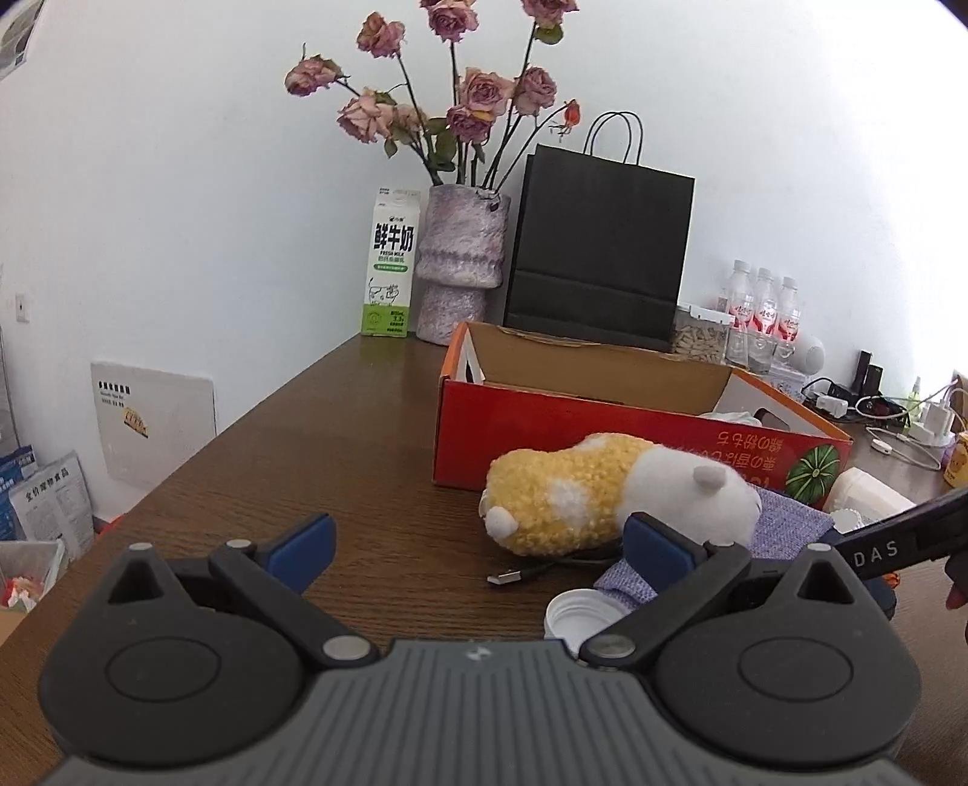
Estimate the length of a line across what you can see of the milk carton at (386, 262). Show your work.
Real span ≈ 7.0 cm
Endpoints: (368, 260), (414, 265)
Apparent span = √((414 − 368)² + (265 − 260)²) = 46 px
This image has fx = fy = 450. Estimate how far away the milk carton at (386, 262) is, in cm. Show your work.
Distance from the camera = focal length × real span ÷ apparent span = 450 × 7.0 ÷ 46 = 68.5 cm
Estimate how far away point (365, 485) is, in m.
0.280
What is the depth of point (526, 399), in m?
0.264
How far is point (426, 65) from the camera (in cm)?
62.8
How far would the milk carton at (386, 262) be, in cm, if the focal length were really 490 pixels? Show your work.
Distance from the camera = focal length × real span ÷ apparent span = 490 × 7.0 ÷ 46 = 74.6 cm
